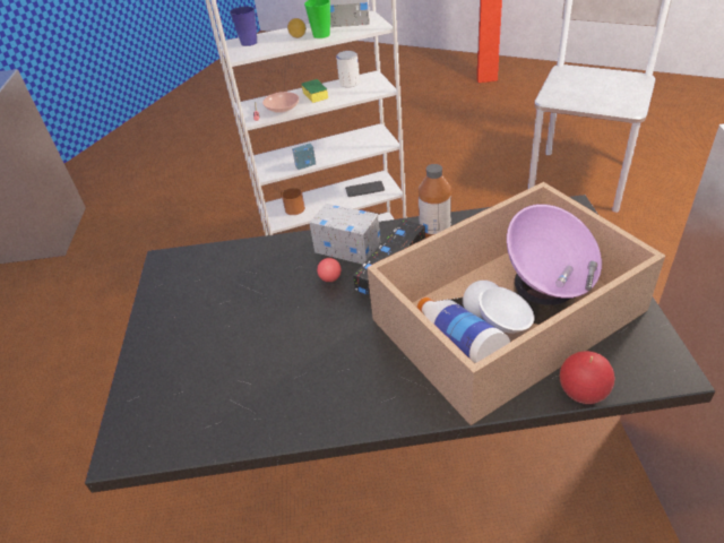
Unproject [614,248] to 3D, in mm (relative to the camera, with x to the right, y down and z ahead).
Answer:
(418, -38, 974)

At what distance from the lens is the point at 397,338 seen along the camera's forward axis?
96.1cm

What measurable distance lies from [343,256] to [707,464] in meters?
0.998

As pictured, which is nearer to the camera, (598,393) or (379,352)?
(598,393)

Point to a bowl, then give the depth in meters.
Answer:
(551,250), 1.003 meters

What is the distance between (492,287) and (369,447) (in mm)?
306

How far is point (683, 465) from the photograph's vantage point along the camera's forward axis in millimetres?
1481

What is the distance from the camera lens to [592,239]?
38.58 inches

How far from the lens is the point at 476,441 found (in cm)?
183.3

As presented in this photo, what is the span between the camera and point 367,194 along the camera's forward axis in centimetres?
246.2

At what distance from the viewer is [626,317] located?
94.8 cm

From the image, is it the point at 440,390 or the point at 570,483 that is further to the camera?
the point at 570,483

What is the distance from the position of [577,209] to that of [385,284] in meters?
0.371

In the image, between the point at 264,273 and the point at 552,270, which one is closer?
the point at 552,270

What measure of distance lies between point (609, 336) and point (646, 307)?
0.291 ft

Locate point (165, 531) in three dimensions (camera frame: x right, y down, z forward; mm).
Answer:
(-557, 738, 1722)

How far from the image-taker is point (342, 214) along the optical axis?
113.2cm

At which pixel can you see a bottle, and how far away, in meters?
(464,328), 0.872 meters

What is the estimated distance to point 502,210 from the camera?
40.88 inches
